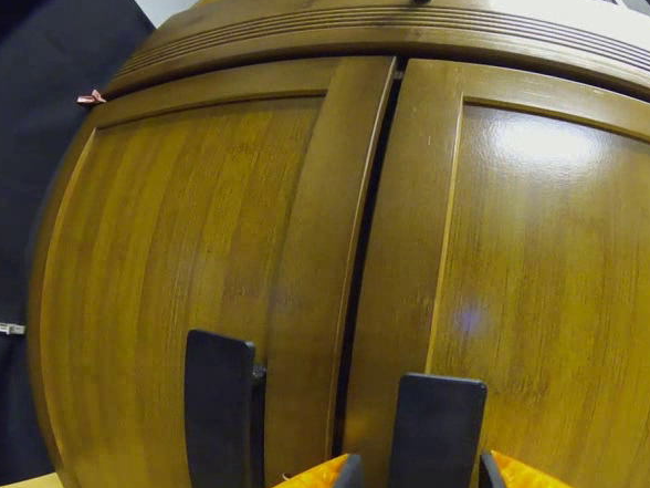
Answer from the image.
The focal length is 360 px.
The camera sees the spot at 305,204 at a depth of 6 inches.
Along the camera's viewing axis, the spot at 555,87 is 6 inches out.
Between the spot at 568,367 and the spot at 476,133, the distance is 5 inches.
